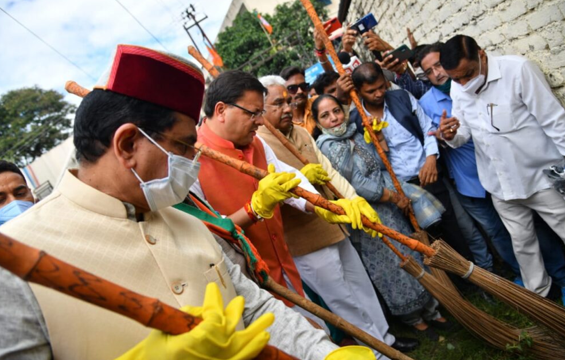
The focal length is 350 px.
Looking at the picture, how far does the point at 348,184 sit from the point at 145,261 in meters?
2.51

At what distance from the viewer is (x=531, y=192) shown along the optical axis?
3003 millimetres

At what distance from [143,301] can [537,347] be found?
3054 millimetres

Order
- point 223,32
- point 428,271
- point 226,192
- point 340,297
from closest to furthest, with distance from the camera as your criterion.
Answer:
point 226,192, point 340,297, point 428,271, point 223,32

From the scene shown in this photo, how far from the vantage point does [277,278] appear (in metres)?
2.55

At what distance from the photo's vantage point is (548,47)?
294cm

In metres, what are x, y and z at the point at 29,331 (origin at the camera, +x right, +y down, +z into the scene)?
(-0.66, 0.39, 0.89)

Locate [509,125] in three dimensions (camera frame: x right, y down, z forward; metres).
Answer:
(1.91, -0.46, 2.93)

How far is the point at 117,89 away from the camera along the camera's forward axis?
1.27 m

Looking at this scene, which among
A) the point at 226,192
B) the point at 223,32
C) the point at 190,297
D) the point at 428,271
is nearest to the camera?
the point at 190,297

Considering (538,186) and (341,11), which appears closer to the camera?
(538,186)

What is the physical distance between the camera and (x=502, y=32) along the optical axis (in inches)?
134

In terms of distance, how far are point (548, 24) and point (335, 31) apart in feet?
39.7

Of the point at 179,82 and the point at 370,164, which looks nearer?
the point at 179,82

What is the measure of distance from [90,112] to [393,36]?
651 cm

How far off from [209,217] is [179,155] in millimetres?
610

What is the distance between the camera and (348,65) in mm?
6369

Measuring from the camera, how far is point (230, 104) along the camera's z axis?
2.64 m

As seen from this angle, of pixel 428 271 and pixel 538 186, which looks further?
pixel 428 271

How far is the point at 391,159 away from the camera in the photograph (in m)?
3.93

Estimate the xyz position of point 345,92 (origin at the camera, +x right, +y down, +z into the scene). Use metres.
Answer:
(0.69, -0.96, 3.78)

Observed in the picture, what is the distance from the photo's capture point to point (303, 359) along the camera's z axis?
1445 mm

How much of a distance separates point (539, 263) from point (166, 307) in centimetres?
365
